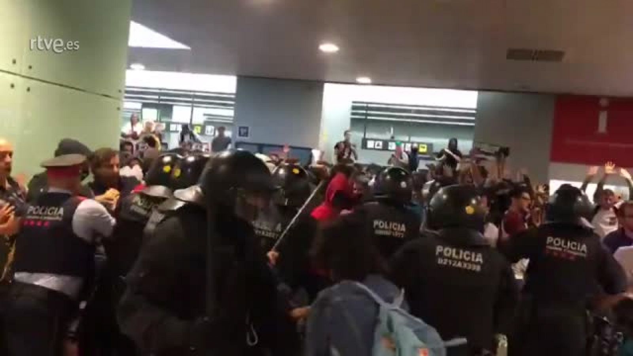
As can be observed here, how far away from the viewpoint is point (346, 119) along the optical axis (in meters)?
16.0

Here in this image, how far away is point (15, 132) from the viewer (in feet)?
15.1

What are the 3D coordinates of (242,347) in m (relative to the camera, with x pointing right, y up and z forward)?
(-0.24, -0.55, 2.14)

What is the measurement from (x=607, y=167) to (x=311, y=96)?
26.6ft

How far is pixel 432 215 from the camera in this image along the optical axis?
366 cm

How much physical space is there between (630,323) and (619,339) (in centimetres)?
94

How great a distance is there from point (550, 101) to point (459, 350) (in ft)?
37.4

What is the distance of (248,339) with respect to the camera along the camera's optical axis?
219cm

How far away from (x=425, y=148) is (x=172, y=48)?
25.9 feet

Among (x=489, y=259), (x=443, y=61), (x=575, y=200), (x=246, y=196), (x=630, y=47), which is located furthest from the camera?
(x=443, y=61)

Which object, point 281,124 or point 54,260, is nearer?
point 54,260

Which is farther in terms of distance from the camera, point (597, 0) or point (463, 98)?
point (463, 98)

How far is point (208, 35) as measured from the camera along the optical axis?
9.66m

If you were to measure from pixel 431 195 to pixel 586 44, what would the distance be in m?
4.40

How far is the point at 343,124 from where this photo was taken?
16.0m

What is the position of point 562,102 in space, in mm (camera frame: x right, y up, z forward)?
(5016, 1537, 13461)

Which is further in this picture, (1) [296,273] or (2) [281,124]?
(2) [281,124]

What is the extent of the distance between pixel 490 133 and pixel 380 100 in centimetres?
313

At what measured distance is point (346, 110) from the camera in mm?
15914

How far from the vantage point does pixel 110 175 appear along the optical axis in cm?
459

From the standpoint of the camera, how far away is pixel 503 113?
45.2ft

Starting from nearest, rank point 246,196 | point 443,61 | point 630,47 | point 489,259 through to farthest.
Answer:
point 246,196
point 489,259
point 630,47
point 443,61

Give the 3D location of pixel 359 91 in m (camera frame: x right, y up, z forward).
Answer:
(1.01, 2.04, 15.67)
